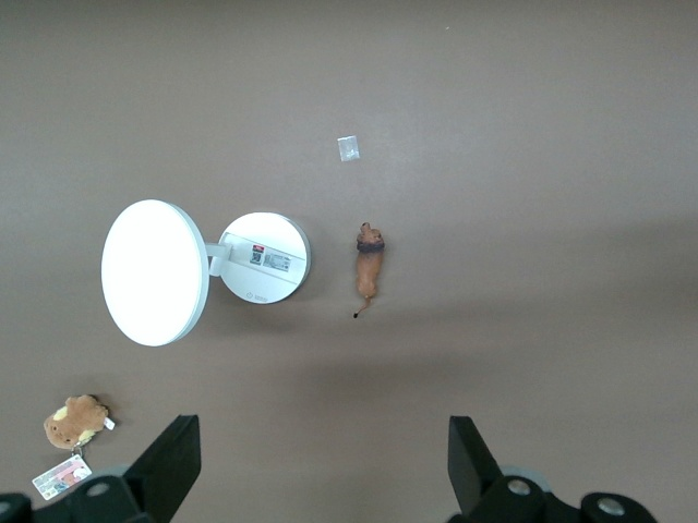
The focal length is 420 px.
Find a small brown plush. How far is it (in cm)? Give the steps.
Location: (76, 422)
Opposite edges: (62, 407), (91, 438)
Apparent size = √((91 − 62)² + (438 − 407)²) = 42 px
True size ≈ 5.9 cm
Depth = focal length × true size ÷ apparent size = 420 × 5.9 ÷ 42 = 59.0 cm
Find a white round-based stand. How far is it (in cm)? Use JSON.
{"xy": [156, 269], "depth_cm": 33.3}
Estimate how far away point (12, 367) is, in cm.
61.2
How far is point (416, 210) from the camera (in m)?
0.554
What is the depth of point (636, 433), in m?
0.565
